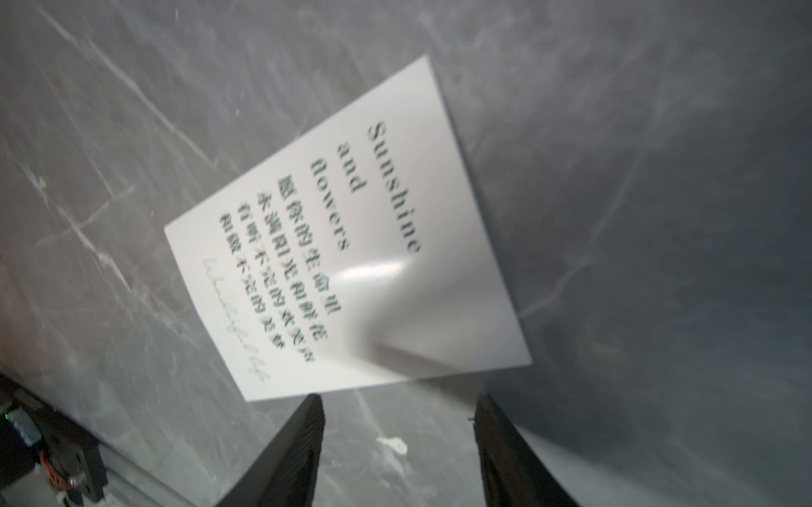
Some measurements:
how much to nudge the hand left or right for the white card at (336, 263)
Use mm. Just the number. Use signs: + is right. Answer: -24
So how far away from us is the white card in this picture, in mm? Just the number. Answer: 109
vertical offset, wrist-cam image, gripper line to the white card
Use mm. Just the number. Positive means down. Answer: -34
